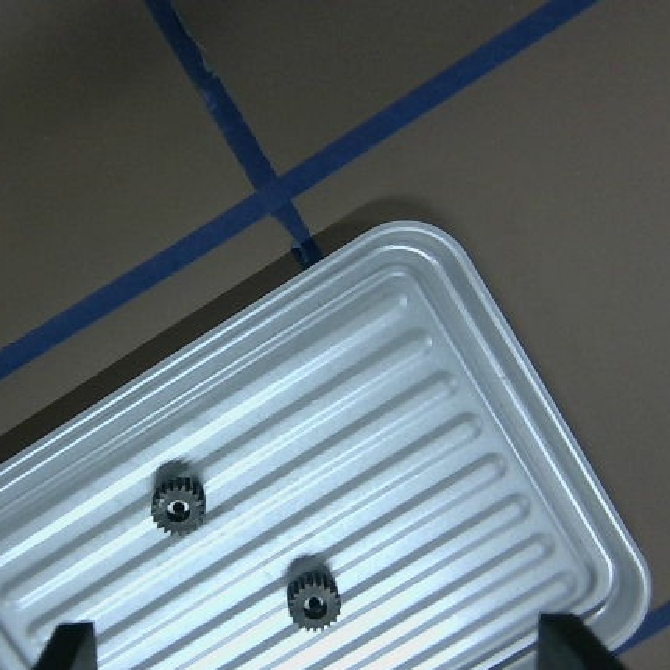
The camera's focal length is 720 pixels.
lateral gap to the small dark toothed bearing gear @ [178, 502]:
left: 0.044m
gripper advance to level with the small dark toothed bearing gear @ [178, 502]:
0.128m
